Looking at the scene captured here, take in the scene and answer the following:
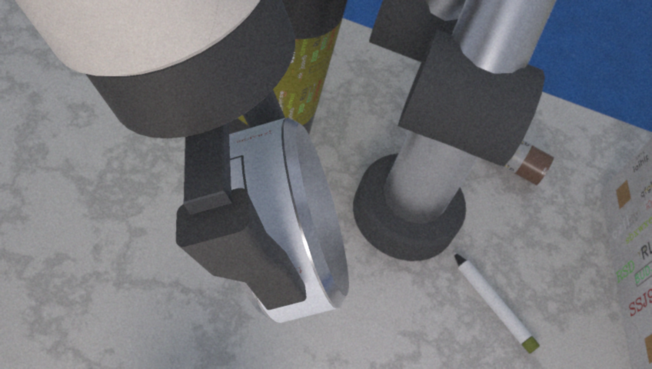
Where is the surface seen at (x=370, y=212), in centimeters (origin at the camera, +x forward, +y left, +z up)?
(59.4, -3.9, -2.4)

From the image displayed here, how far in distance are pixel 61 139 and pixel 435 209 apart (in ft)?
1.102

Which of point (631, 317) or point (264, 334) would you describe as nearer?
point (264, 334)

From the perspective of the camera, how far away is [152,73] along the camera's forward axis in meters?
0.193

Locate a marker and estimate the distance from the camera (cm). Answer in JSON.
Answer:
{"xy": [497, 304], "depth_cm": 59.4}

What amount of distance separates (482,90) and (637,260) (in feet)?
0.869

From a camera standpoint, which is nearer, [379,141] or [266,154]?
[266,154]

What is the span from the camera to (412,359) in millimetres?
563

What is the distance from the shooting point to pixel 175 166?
2.039 feet

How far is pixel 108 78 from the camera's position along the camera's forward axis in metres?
0.198

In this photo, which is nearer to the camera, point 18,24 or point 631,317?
point 631,317

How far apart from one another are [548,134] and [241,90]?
0.592 m

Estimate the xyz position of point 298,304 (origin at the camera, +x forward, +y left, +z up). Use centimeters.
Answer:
(27.5, 1.1, -4.8)

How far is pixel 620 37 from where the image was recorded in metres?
1.918

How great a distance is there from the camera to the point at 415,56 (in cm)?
57.4

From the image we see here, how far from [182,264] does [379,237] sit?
168mm

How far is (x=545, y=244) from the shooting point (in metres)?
0.654

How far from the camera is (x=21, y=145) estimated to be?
0.602m
